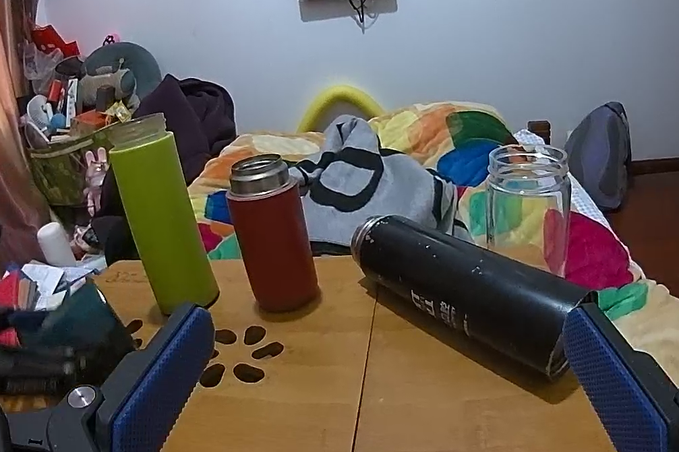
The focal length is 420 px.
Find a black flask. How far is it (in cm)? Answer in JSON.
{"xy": [466, 301], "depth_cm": 26.5}
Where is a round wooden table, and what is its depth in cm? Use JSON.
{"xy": [461, 451], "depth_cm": 20.0}
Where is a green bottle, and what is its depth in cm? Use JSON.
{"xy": [162, 213], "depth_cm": 31.8}
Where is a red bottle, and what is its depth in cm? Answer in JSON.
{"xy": [274, 235], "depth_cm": 32.2}
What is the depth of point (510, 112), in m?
1.830
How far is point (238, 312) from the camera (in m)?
0.348
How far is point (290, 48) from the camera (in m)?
1.747
